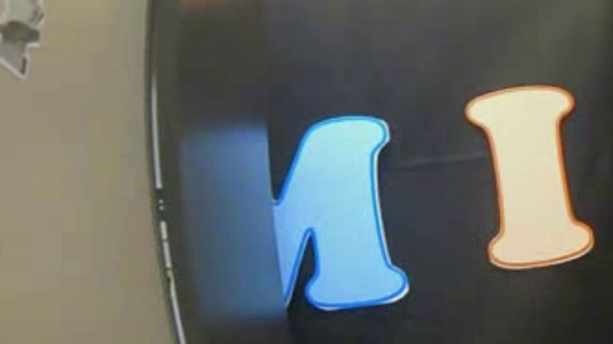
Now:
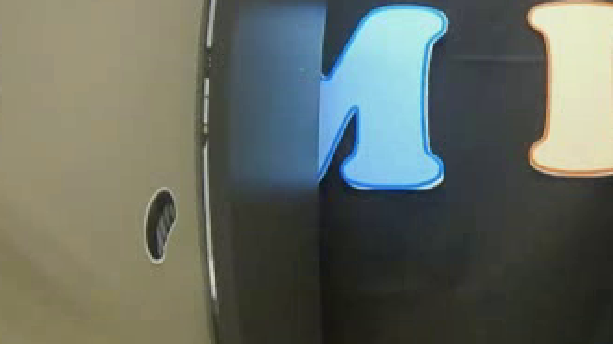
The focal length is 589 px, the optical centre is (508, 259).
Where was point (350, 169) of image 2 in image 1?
[316, 291]
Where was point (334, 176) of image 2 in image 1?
[300, 300]
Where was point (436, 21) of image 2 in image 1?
[376, 129]
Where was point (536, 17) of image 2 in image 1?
[474, 111]
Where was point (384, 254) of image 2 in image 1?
out of view
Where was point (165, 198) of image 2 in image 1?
out of view
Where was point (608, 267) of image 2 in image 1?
out of view
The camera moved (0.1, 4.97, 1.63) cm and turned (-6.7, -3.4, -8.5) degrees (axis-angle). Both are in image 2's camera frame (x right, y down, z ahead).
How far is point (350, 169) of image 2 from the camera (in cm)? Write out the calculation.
Same point in image 1: (316, 291)
Lens distortion: too large to triangulate
Depth ≈ 78.5 cm
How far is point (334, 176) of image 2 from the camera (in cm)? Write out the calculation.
Same point in image 1: (300, 300)
Lens distortion: too large to triangulate
Depth ≈ 78.7 cm
